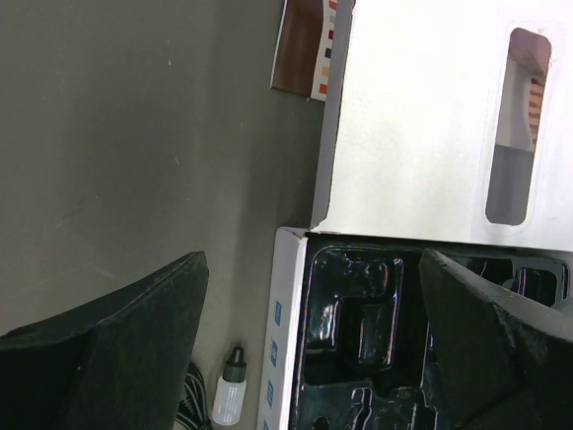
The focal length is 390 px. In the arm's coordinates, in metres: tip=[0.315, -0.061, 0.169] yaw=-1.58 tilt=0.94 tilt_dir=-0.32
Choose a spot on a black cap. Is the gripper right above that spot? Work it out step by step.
Black cap: pixel (235, 367)
Going straight down, the gripper lands at: (238, 239)
Error right in the picture: about -0.004 m
Error up in the picture: about -0.092 m
Picture right, in the arm's axes = (cos(yaw), sin(yaw)) = (cos(-1.58), sin(-1.58)) = (-0.009, -1.000)
Picture up, in the arm's axes = (-sin(yaw), cos(yaw)) = (1.000, -0.009)
Move = error right * picture right + error up * picture up = -0.004 * (-0.009, -1.000) + (-0.092) * (1.000, -0.009) = (-0.092, 0.005) m
Target = tip + move = (0.315, -0.061) + (-0.092, 0.005) = (0.223, -0.056) m
Length of the move = sqrt((-0.092)^2 + 0.005^2) = 0.092 m
Lined up (within 0.02 m)? 0.092 >= 0.02, so no
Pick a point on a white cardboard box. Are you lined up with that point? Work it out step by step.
White cardboard box: pixel (433, 122)
Going straight down, the gripper lands at: (238, 239)
Error right in the picture: about 0.124 m
Error up in the picture: about 0.082 m
Picture right, in the arm's axes = (cos(yaw), sin(yaw)) = (cos(-1.58), sin(-1.58)) = (-0.009, -1.000)
Picture up, in the arm's axes = (-sin(yaw), cos(yaw)) = (1.000, -0.009)
Move = error right * picture right + error up * picture up = 0.124 * (-0.009, -1.000) + 0.082 * (1.000, -0.009) = (0.081, -0.125) m
Target = tip + move = (0.315, -0.061) + (0.081, -0.125) = (0.396, -0.186) m
Length of the move = sqrt(0.081^2 + (-0.125)^2) = 0.149 m
Lined up (within 0.02 m)? 0.149 >= 0.02, so no
